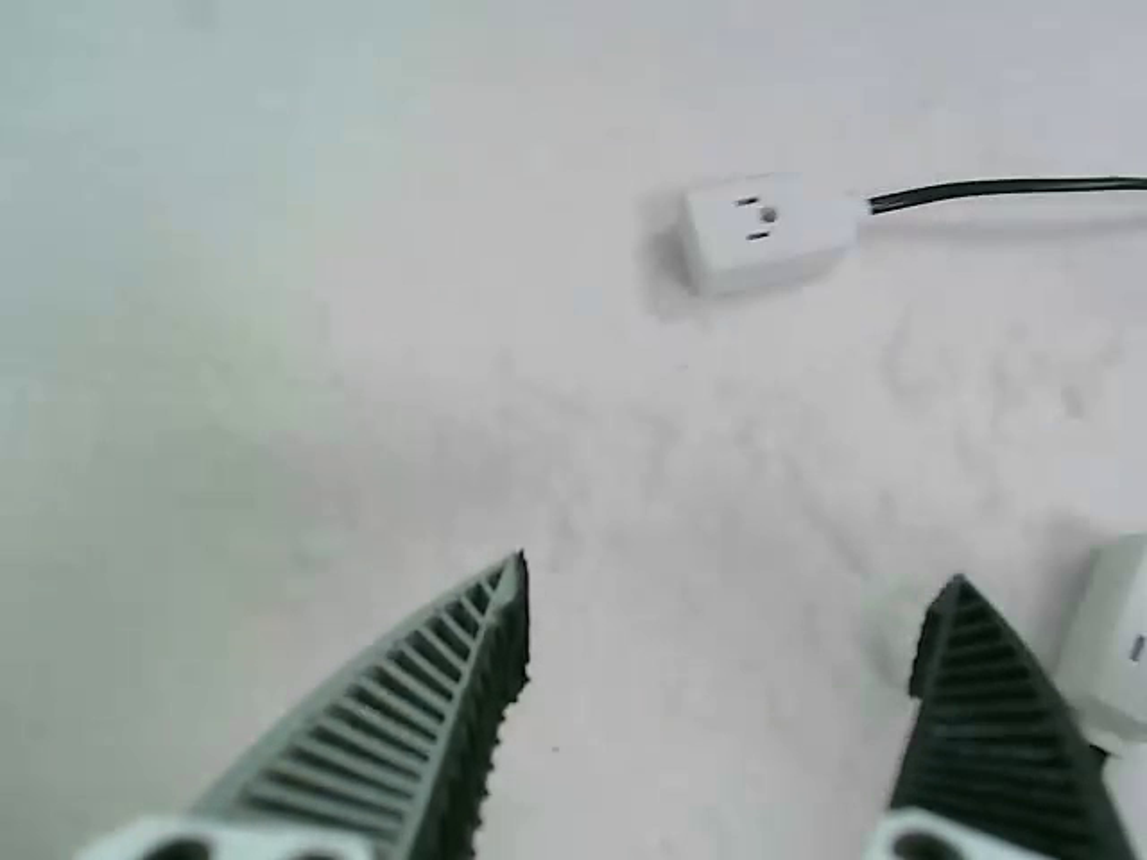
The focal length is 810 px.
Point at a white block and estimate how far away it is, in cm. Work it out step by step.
Location: (1121, 635)
Opposite edges: (1098, 552), (1098, 733)
Span in pixels = 733 - 552 = 181 px
True span ≈ 4.9 cm
Depth = focal length × true span / span in pixels = 810 × 4.9 / 181 = 21.9 cm
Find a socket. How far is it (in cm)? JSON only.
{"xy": [762, 235], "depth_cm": 24.3}
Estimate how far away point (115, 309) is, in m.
0.27
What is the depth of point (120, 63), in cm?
29.6
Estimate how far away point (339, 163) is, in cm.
28.0
